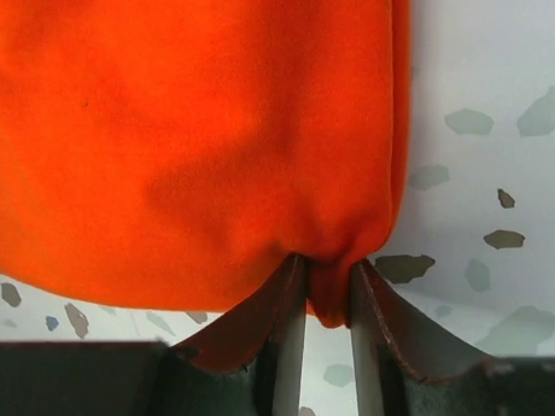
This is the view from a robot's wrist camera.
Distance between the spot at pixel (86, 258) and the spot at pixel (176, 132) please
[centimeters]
5.4cm.
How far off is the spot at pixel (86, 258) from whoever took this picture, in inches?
6.1in.
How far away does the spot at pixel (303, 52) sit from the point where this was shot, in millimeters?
116mm.
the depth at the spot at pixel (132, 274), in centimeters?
15.2cm.
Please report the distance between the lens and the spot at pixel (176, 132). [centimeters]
13.2cm.
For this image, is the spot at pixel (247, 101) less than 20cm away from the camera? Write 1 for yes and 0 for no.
1
